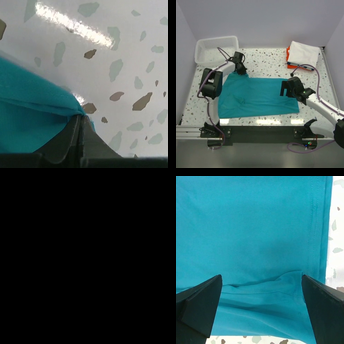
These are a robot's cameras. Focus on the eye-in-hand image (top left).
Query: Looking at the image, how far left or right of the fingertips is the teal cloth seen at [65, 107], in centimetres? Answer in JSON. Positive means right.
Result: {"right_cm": -1.2}
